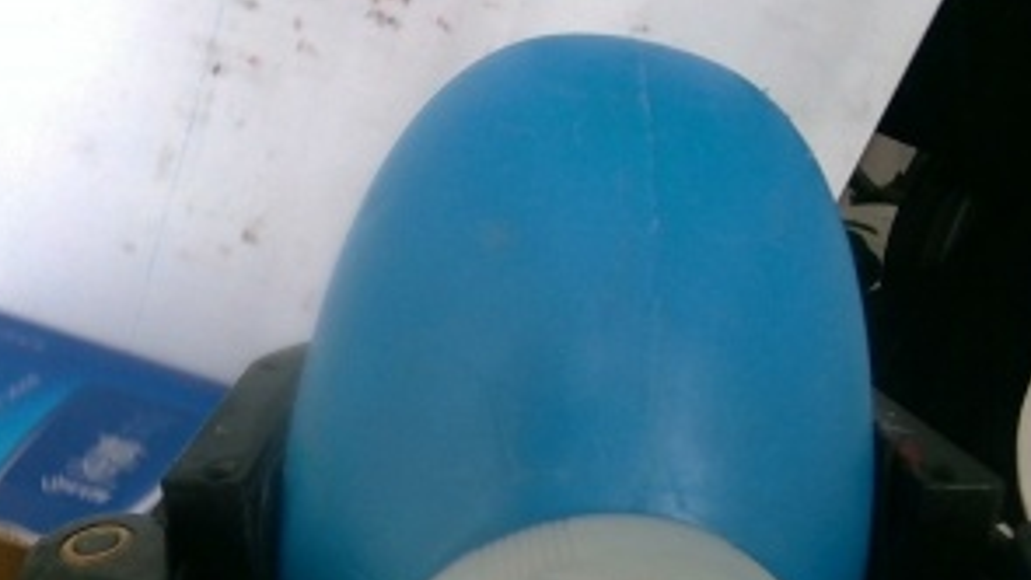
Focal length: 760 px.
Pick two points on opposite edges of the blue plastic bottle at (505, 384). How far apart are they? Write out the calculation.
Physical size ≈ 6.3 cm
Endpoints: (291, 434), (856, 304)
Apparent size = √((856 − 291)² + (434 − 304)²) = 580 px
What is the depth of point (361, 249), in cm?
8.3
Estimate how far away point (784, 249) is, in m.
0.079
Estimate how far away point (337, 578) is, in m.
0.074
